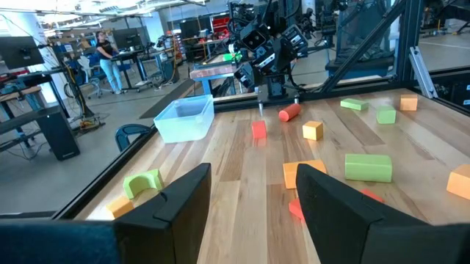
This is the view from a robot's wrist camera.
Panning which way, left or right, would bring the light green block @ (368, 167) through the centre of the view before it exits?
right
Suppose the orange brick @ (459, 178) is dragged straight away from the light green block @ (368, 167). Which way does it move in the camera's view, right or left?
right
